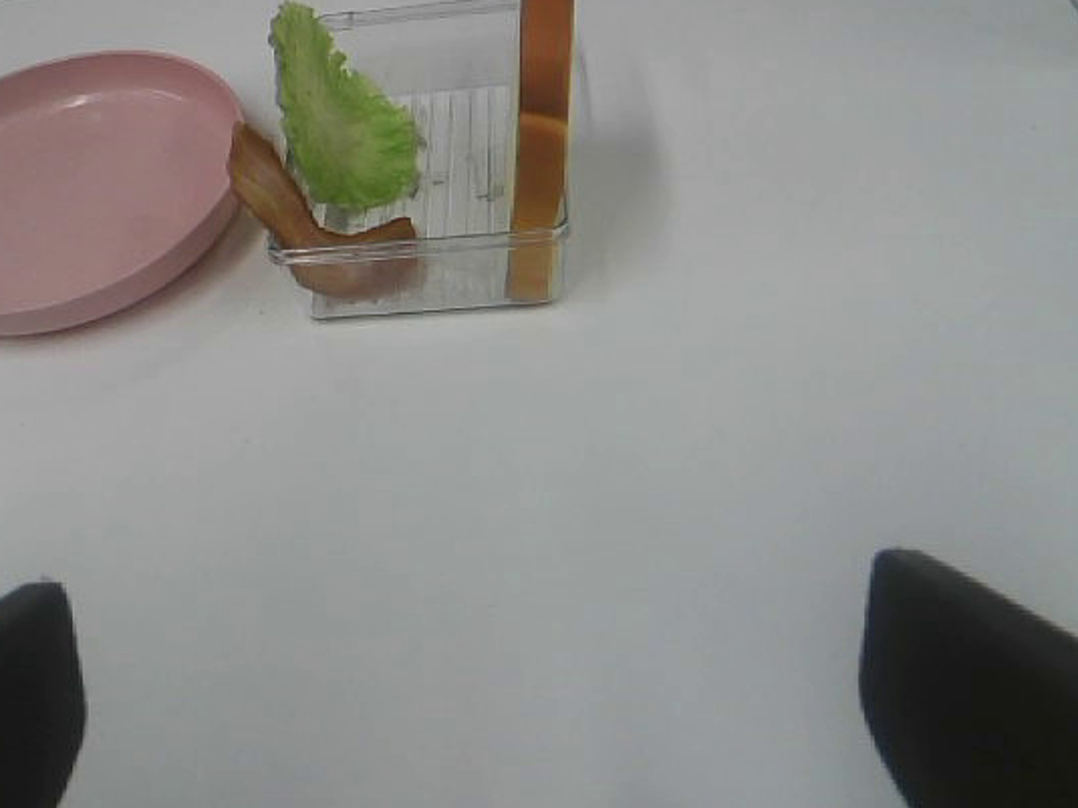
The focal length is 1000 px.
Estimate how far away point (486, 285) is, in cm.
45.1
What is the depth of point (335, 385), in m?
0.44
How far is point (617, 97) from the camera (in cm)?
54.4
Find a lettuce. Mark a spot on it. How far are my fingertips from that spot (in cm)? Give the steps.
Where the fingertips would meet: at (457, 637), depth ≈ 12.0 cm
Lettuce: at (339, 119), depth ≈ 53.4 cm
Forward = object depth − fingertip depth = 53.4 − 12.0 = 41.4 cm
Right of the fingertips ≈ -6.2 cm
Down from the fingertips ≈ -16.7 cm
Total distance = √(forward² + right² + down²) = √(41.4² + (-6.2)² + (-16.7)²) = 45.1 cm
